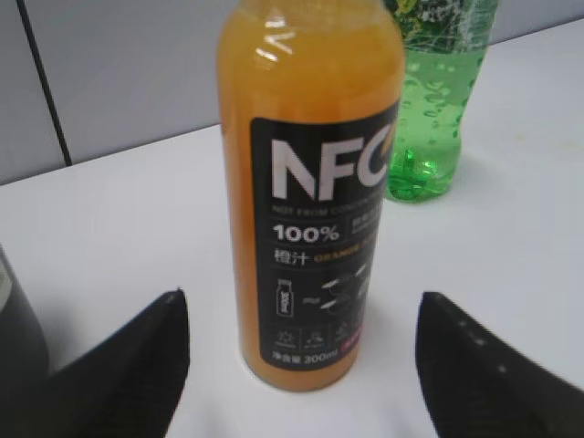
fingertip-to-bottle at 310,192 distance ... 4 centimetres
